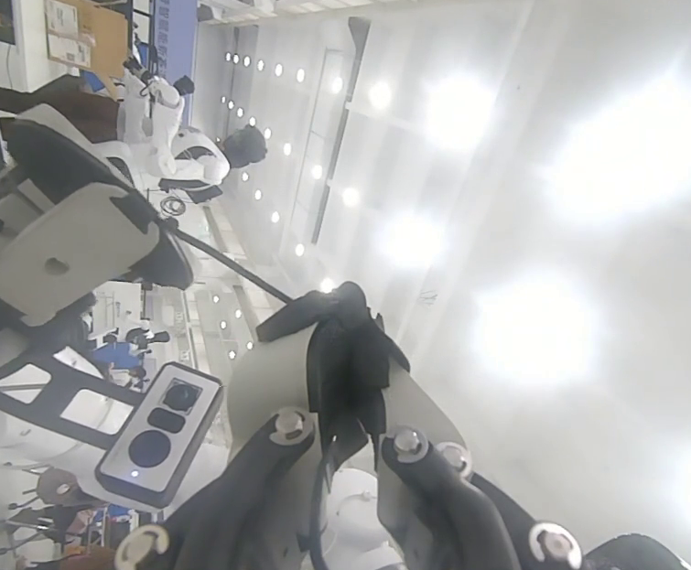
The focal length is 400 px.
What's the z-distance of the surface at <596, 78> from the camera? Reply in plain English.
Close to 5.35 m.
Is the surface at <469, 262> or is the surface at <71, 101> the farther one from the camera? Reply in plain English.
The surface at <469, 262>, by depth.
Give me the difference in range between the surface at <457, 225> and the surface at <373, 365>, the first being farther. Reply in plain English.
6.08 m behind.
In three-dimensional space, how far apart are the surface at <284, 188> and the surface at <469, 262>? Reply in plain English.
I'd say 4.35 m.
